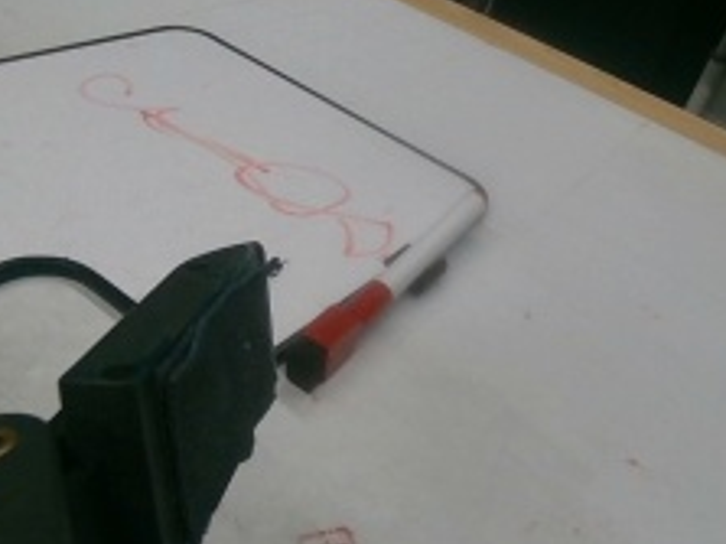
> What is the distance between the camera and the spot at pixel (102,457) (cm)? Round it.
7
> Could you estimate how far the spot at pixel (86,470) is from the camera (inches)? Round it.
3
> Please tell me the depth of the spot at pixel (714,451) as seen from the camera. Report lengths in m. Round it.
0.22
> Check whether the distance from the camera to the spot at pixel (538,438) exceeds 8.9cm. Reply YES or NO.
YES
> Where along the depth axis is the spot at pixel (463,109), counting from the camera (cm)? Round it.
39
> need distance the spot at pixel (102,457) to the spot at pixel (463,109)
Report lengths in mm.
346
